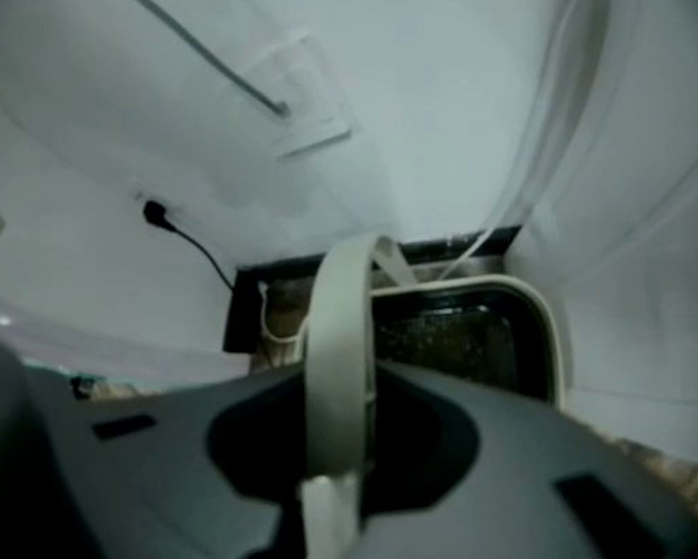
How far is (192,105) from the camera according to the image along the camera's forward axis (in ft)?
0.38

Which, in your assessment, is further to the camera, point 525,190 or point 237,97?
point 525,190

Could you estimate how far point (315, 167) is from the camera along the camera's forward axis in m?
0.20

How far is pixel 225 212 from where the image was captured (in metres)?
0.26

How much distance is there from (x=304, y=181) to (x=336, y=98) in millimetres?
100

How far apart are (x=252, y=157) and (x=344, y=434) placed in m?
0.23

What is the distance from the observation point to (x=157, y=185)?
19.2cm

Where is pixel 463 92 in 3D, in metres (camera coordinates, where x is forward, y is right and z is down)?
(0.117, 0.094, -0.146)

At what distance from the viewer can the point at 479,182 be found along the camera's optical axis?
0.21 m

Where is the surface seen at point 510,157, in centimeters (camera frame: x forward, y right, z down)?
(17.1, 17.5, -12.7)

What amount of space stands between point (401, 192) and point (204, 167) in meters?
0.23

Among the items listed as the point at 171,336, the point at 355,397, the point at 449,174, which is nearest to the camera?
the point at 355,397

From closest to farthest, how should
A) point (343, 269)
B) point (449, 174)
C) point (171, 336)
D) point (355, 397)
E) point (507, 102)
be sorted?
point (355, 397), point (343, 269), point (507, 102), point (449, 174), point (171, 336)

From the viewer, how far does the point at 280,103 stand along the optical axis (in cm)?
12.9

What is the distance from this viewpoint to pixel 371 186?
0.741 feet

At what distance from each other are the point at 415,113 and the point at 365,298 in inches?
6.43

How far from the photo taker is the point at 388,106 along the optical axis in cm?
13.6

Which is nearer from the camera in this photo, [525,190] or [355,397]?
[355,397]

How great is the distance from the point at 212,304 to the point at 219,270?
8.2cm

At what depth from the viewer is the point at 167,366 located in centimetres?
29.0

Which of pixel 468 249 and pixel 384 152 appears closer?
pixel 384 152

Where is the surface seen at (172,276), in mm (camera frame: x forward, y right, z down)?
(303, -314, 0)

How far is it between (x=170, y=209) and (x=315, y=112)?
10.43 inches
